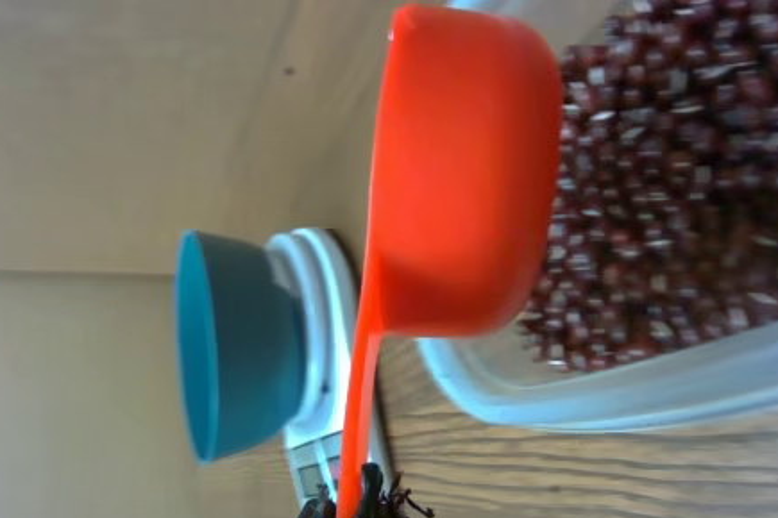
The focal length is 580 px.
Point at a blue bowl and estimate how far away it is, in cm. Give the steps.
Pixel: (238, 313)
Opposite edges: (229, 239), (250, 447)
Size in pixels = sqrt((250 - 229)^2 + (447 - 239)^2) = 209 px
Actual size ≈ 13.9 cm
Depth = focal length * actual size / size in pixels = 580 * 13.9 / 209 = 38.6 cm
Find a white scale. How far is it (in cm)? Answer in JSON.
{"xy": [306, 256], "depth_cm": 39.9}
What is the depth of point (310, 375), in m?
0.388
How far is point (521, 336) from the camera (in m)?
0.187
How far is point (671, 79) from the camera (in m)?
0.145
